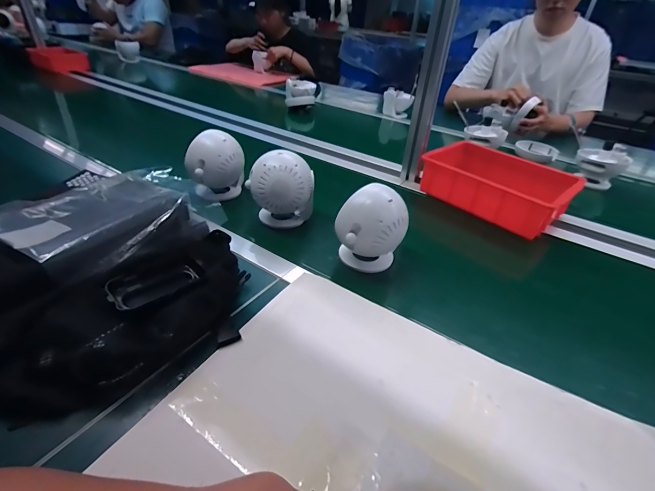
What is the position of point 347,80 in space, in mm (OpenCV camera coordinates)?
(149, -1207, 2501)

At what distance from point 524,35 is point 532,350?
4.301 ft

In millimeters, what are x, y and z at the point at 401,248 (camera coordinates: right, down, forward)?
(177, 8, 807)

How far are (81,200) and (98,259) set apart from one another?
142mm

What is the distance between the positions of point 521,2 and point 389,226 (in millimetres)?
2078

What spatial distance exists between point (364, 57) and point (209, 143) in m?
2.097

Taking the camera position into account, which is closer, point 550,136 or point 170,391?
point 170,391

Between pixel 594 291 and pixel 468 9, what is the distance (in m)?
1.869

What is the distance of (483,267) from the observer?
757mm

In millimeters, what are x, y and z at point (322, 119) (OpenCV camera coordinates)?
(-20, -508, 1379)

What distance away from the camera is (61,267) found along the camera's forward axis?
0.393 m

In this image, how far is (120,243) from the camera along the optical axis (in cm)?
44.5

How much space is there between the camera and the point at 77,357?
1.158 feet

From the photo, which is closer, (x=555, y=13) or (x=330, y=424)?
(x=330, y=424)

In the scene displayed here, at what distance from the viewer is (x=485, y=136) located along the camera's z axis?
0.959 meters

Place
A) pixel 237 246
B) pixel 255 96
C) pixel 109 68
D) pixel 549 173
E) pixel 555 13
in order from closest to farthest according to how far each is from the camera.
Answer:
1. pixel 237 246
2. pixel 549 173
3. pixel 555 13
4. pixel 255 96
5. pixel 109 68

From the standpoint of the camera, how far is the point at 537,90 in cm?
128.6

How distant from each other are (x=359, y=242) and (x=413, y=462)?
0.973 ft

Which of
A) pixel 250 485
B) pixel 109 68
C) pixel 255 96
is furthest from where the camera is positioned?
pixel 109 68

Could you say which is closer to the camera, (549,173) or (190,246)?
(190,246)

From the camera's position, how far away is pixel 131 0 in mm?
2168

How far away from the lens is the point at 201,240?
1.758 feet

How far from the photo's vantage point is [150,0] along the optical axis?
2061 mm
